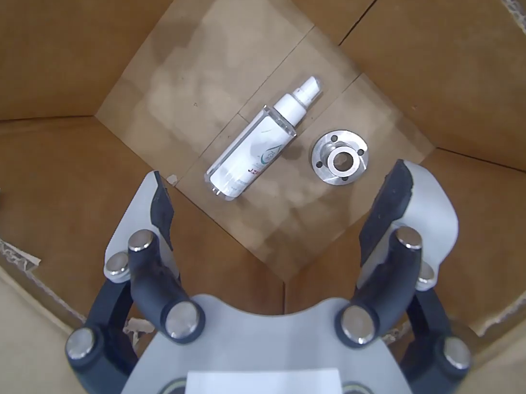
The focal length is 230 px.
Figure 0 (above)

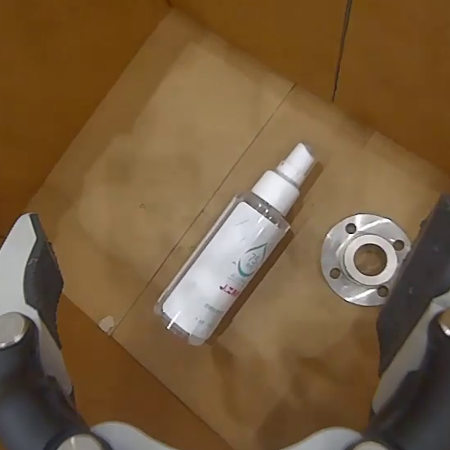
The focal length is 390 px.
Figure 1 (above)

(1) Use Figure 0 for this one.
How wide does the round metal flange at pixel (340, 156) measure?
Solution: 57 millimeters
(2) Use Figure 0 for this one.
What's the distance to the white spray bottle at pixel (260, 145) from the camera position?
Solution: 206 millimeters
